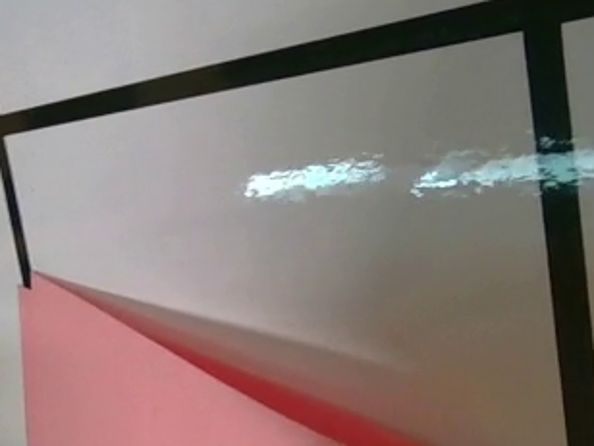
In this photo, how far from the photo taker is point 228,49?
0.107m

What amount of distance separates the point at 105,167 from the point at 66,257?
0.071 ft

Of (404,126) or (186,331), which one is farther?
(186,331)

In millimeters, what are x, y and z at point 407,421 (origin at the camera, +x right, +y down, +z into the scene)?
(15, 27, 104)

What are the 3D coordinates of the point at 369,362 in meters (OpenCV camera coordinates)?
(0.010, 0.019, 0.106)

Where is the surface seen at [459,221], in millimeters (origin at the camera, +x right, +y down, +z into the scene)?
(19, 0, 95)

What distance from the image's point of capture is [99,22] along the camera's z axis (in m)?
0.119

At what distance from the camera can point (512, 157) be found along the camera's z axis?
0.294 feet

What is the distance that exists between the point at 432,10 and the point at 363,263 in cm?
3.3

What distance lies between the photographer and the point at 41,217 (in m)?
0.138

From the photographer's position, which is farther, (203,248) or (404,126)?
(203,248)

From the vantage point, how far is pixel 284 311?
112 millimetres

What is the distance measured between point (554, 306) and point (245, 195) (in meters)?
0.044

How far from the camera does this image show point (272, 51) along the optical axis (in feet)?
0.339

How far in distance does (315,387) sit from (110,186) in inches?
1.87

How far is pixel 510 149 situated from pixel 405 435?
4.1 centimetres

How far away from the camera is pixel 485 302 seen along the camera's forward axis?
0.095 m

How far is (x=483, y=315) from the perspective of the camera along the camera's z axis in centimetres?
9.6

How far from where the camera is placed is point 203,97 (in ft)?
0.365

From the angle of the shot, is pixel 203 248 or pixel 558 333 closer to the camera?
pixel 558 333

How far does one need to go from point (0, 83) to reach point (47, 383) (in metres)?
0.060
